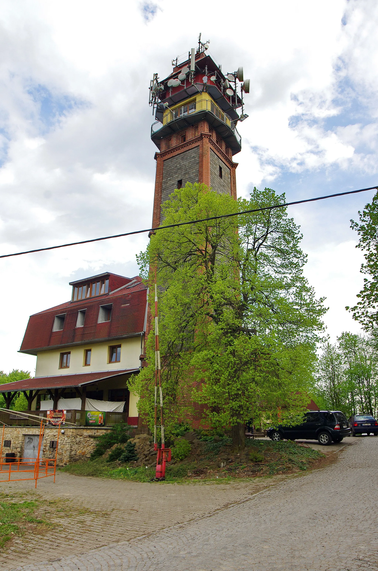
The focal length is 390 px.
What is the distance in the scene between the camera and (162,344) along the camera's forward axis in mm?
16109

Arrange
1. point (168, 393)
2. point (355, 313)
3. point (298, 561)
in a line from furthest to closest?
point (168, 393)
point (355, 313)
point (298, 561)

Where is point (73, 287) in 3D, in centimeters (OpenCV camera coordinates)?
(-948, 15, 3238)

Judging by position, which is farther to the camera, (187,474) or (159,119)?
(159,119)

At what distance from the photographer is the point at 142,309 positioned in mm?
24984

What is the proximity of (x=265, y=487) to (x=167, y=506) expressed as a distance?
3166 millimetres

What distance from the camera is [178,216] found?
54.5ft

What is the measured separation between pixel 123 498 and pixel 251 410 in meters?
5.07

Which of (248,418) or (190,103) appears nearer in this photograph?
(248,418)

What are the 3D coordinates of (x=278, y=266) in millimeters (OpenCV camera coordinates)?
(3720, -778, 16250)

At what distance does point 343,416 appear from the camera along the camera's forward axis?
20203mm

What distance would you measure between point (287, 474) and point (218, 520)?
242 inches

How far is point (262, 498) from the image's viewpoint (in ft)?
31.1

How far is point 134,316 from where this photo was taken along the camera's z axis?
25266 millimetres

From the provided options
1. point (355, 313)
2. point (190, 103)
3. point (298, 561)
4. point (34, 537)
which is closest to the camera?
point (298, 561)

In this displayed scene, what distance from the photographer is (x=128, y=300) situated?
26.1m

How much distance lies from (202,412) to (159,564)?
13.4 meters

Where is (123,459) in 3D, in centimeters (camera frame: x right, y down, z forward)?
(-290, 768, 1730)

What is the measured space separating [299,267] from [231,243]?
9.67 ft

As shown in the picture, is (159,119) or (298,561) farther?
(159,119)

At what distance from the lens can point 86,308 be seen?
28.6 metres

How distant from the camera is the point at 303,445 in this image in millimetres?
17984

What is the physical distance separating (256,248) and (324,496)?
10054mm
